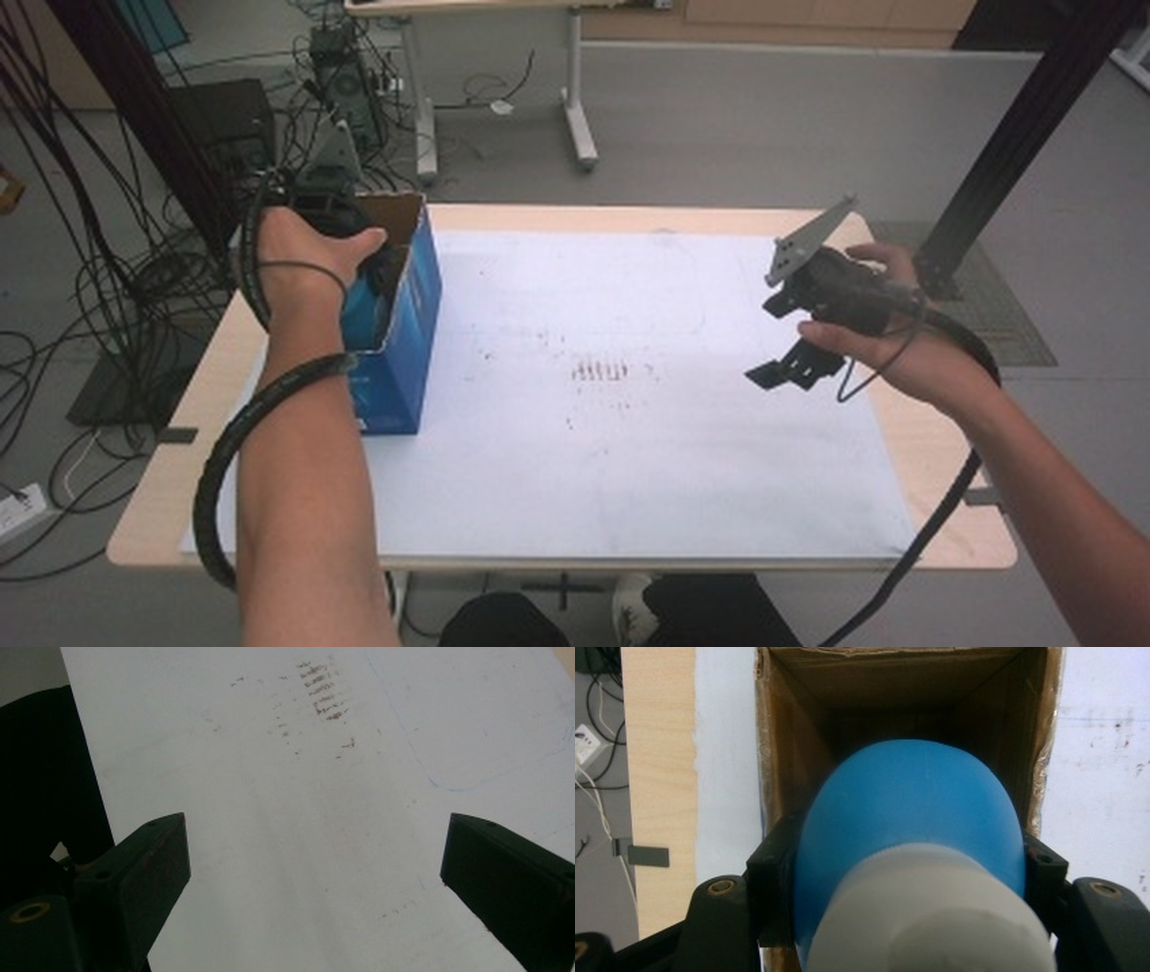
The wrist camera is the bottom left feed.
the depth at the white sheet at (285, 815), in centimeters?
28.0 cm
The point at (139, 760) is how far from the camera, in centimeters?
28.5 cm
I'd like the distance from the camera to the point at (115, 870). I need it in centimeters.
6.2 cm
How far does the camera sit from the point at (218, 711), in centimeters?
29.7 cm
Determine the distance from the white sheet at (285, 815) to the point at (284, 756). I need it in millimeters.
60 mm
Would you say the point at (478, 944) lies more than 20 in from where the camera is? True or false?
false
